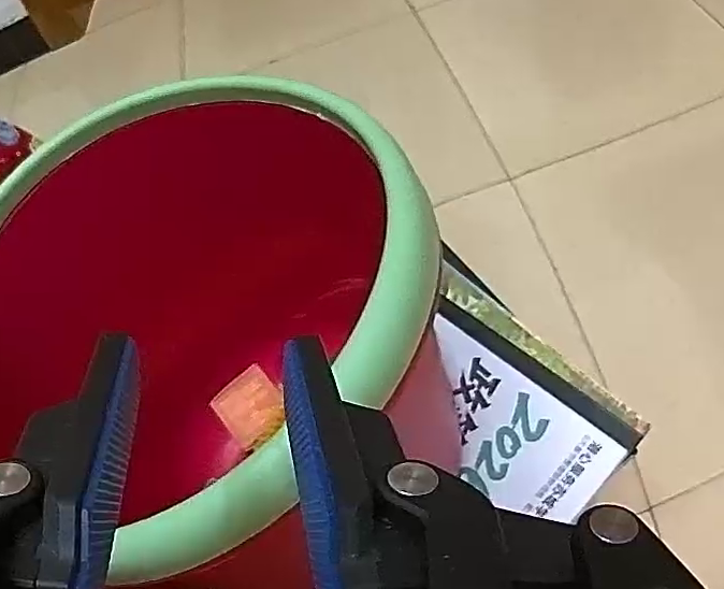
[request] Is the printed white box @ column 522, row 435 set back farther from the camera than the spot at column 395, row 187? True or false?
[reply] True.
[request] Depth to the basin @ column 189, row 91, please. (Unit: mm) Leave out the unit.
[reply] 317
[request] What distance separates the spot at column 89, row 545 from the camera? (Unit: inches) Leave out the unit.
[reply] 2.8
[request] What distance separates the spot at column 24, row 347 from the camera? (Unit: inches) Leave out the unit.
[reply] 13.1
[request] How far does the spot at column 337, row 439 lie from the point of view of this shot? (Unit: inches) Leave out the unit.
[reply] 3.6
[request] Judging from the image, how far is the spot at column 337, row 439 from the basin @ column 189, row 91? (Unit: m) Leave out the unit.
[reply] 0.269
